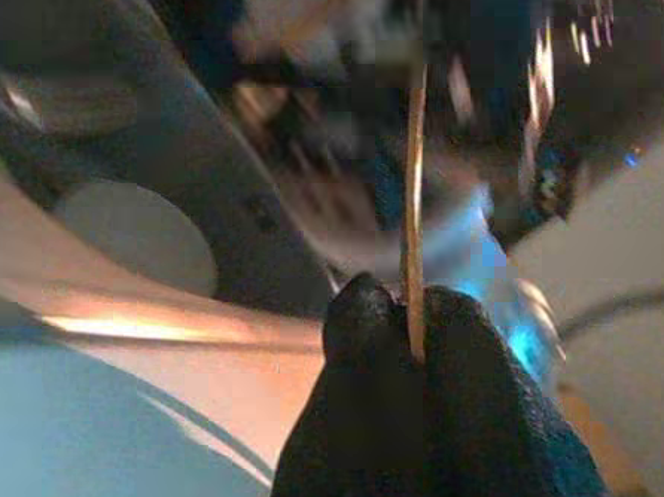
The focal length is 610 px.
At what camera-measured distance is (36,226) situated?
197mm

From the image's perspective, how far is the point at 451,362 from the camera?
74mm

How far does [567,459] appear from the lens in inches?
2.46

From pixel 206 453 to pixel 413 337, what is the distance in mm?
147

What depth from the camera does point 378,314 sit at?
0.269 feet

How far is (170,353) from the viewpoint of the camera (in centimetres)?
21.6

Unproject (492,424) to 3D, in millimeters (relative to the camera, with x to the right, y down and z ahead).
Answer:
(17, 19, 65)

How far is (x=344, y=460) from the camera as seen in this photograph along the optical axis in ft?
0.204

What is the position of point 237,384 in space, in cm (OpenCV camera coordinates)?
(-3.8, 5.5, 24.1)

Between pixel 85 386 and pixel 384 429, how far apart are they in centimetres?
13.4

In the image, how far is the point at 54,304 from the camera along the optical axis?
17.9 cm

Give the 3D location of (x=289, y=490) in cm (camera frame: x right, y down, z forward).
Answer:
(-0.4, 2.5, 6.3)

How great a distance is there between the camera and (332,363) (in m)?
0.075

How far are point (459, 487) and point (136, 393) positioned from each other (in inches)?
5.91

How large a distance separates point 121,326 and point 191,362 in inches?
1.39

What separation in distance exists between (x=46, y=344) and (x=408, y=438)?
0.448ft

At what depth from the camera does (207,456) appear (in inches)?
8.07

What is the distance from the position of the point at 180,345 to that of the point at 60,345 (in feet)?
0.186
